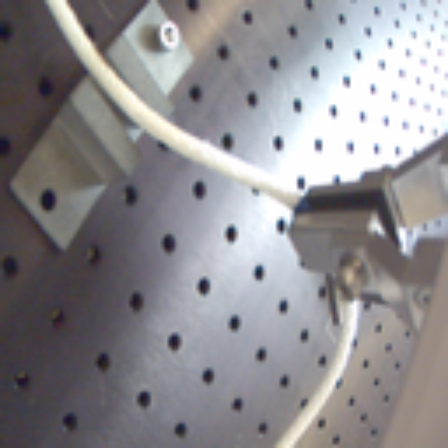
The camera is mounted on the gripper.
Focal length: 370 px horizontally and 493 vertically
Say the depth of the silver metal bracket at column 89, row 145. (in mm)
125 millimeters
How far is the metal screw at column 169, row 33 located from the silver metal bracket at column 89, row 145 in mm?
56 millimeters
